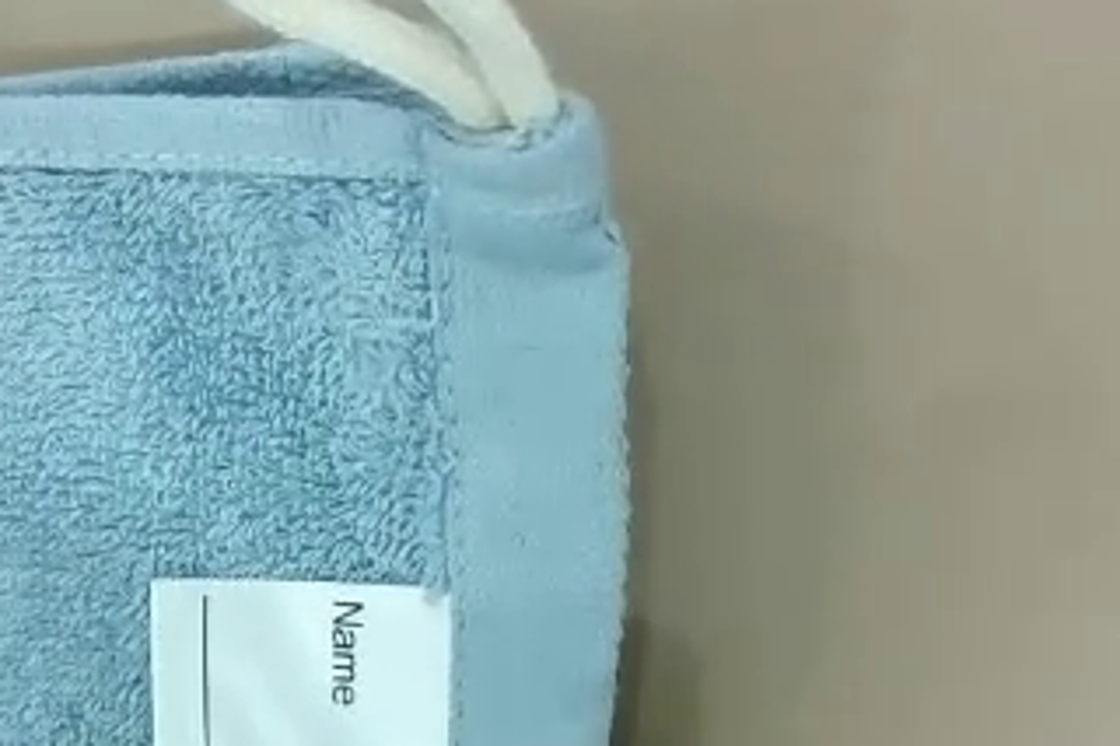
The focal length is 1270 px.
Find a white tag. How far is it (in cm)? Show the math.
Pixel: (295, 691)
Endpoints: (155, 714), (446, 714)
Apparent span = 446 - 155 = 291 px
Real span: about 3.3 cm
Depth = focal length * real span / apparent span = 1270 * 3.3 / 291 = 14.4 cm
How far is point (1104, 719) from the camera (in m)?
0.14
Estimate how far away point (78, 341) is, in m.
0.14
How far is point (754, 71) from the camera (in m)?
0.13
